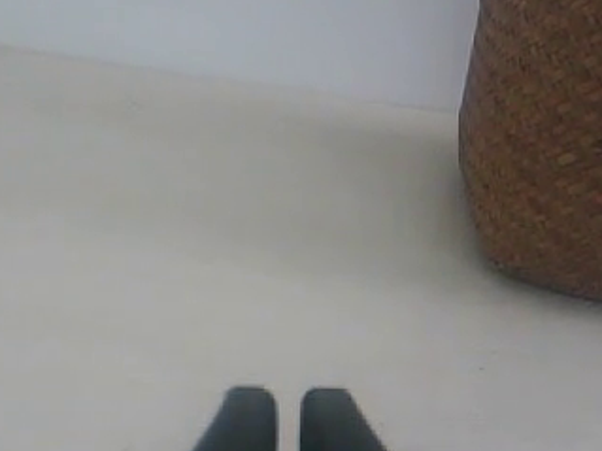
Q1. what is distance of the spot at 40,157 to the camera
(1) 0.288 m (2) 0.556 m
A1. 2

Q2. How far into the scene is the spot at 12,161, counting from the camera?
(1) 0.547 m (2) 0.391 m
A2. 1

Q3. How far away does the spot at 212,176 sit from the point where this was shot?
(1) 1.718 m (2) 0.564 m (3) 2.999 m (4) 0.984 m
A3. 2

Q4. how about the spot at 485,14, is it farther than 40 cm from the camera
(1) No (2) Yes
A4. 2

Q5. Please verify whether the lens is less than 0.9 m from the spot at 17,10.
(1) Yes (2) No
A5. 1

